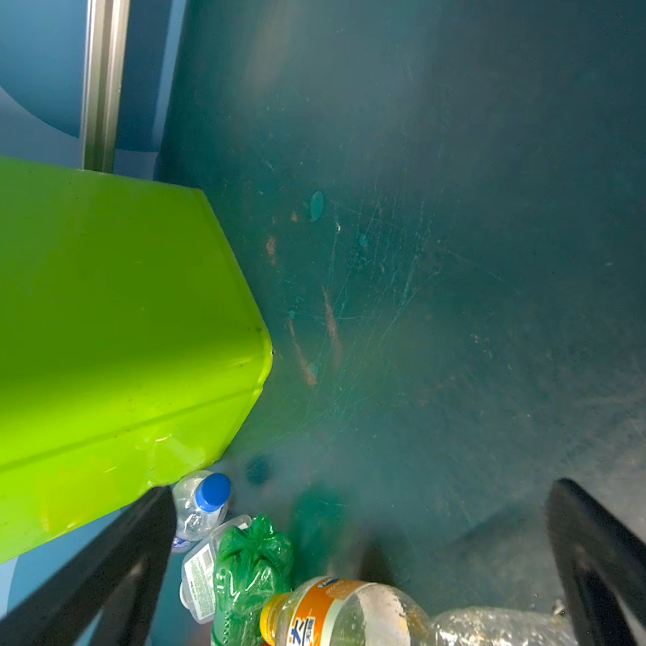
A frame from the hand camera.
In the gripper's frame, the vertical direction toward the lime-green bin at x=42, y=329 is down.
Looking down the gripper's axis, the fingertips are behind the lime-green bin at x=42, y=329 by 137 millimetres.
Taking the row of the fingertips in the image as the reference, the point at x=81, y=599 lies below it.
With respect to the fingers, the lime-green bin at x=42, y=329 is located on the left.
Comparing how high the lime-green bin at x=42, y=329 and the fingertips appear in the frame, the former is higher.
